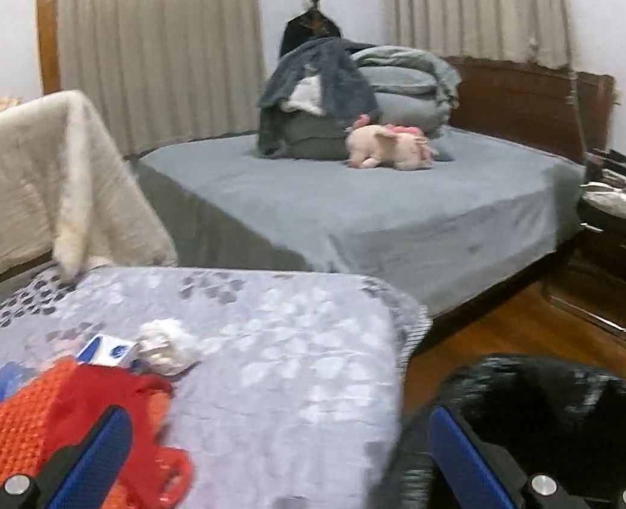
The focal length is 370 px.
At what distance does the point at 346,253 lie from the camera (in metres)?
0.734

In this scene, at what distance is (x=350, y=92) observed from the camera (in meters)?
1.341

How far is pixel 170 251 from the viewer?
717 mm

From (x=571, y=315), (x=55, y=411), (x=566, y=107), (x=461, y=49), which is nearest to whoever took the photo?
(x=55, y=411)

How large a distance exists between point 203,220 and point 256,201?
30.6cm

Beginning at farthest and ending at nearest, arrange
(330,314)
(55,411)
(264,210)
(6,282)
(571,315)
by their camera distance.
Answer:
(571,315) → (264,210) → (6,282) → (330,314) → (55,411)

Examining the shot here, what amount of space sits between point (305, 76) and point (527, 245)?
1054mm

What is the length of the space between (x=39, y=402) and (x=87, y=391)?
0.042 meters

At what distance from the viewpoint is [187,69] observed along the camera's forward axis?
7.425 ft

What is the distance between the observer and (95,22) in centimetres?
174.6

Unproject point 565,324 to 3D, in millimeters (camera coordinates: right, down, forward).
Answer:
(975, 225, 1152)

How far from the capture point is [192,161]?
1533mm

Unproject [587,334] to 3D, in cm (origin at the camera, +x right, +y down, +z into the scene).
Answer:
(105.1, 25.1, 109.0)

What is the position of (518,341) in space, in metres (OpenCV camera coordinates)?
(0.701, 0.266, 1.085)

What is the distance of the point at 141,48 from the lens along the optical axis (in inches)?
79.15

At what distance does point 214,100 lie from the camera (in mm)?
2470

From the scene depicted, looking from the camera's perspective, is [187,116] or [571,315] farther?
[187,116]

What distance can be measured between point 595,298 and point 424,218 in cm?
110.8

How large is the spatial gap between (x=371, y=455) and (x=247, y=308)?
225 mm

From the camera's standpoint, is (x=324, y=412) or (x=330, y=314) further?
(x=330, y=314)

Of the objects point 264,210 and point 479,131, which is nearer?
point 264,210

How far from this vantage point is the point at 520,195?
1.121m

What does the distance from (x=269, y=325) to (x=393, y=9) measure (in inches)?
119.72
